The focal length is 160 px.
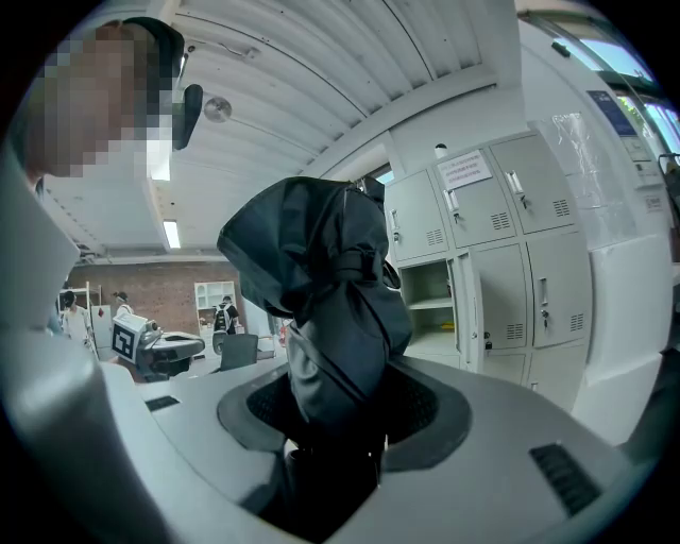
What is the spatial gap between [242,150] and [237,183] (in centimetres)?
66.1

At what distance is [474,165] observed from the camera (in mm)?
535

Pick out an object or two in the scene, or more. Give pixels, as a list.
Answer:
- black folded fabric umbrella (320, 277)

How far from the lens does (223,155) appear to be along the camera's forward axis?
1386 millimetres

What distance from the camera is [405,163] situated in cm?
123.3

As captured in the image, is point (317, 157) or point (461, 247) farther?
point (317, 157)

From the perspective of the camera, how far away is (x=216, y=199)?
83.42 inches

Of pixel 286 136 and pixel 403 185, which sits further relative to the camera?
pixel 286 136

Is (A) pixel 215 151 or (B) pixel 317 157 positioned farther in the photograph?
(B) pixel 317 157

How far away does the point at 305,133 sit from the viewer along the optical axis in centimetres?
143.1

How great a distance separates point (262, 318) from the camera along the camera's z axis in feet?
12.060

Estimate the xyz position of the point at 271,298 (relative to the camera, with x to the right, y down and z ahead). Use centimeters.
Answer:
(-4.2, 1.4, 9.1)

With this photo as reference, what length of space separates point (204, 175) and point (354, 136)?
1.998 metres

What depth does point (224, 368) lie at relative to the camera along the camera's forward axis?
139.1cm

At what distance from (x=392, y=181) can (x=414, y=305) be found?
0.720m

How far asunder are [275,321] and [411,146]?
13.048 ft

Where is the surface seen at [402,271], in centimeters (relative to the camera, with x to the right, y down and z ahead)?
(34.6, -1.4, 87.6)

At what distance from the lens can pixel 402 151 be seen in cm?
124.2
